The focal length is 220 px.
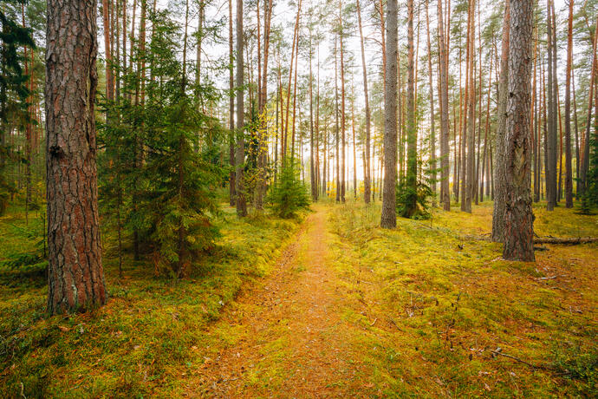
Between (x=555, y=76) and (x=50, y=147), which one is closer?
(x=50, y=147)

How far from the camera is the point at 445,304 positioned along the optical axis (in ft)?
12.6

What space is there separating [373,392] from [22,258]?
592 centimetres

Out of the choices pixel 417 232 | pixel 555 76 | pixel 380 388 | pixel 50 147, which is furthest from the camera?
pixel 555 76

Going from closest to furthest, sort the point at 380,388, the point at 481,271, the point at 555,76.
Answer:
the point at 380,388, the point at 481,271, the point at 555,76

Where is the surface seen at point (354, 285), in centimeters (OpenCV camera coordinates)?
(125, 196, 504)

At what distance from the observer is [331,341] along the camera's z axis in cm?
317

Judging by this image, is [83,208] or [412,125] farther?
[412,125]

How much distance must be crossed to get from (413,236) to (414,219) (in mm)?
3876

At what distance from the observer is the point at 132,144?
464 cm

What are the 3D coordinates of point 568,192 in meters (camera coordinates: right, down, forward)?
(18.10, -0.44, 14.87)

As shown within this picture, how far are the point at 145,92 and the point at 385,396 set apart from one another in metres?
6.88

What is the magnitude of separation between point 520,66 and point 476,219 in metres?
10.6

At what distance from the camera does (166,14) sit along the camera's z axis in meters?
4.97

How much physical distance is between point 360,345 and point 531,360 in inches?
77.0

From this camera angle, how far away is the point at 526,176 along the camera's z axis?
5.14 meters

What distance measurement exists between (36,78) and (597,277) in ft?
107

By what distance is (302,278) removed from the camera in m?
5.63

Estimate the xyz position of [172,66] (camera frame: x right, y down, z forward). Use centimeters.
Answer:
(-260, -273, 453)

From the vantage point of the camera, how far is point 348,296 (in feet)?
14.9

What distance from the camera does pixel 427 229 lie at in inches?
364

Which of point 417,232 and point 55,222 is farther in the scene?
point 417,232

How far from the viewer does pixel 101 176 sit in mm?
4477
